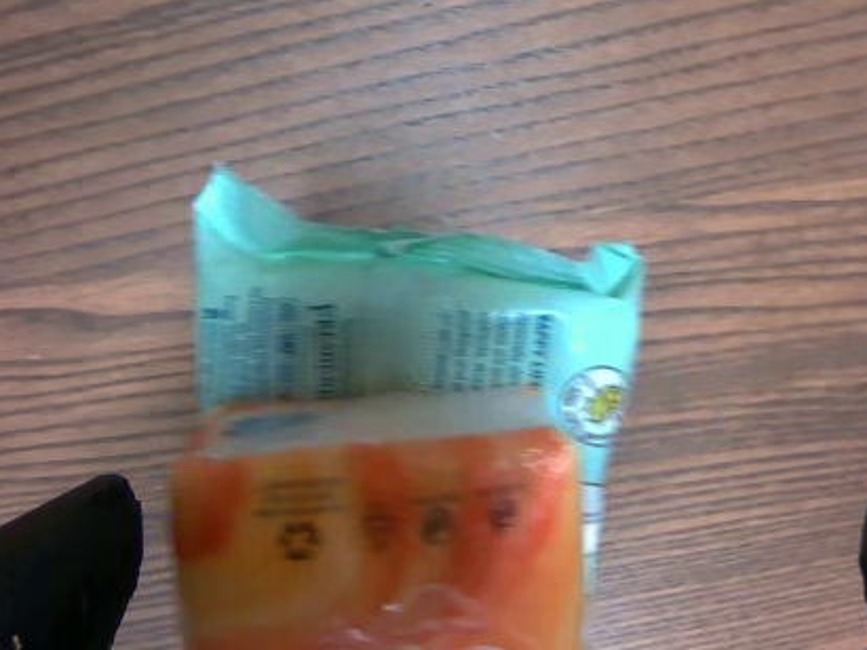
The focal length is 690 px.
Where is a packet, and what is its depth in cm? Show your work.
Location: (344, 311)
Edges: (196, 332), (621, 413)
Size in the image = sqrt((621 - 196)^2 + (413 - 332)^2) = 433 px
True size: about 6.9 cm
Distance from the camera = focal length * true size / size in the image = 690 * 6.9 / 433 = 11.0 cm
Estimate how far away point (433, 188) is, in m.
0.217
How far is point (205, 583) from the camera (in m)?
0.083
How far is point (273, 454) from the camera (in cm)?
8.5
